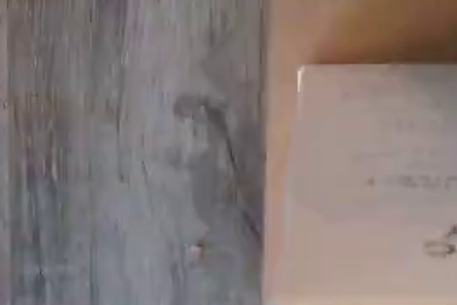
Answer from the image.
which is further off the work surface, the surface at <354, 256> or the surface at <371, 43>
the surface at <354, 256>

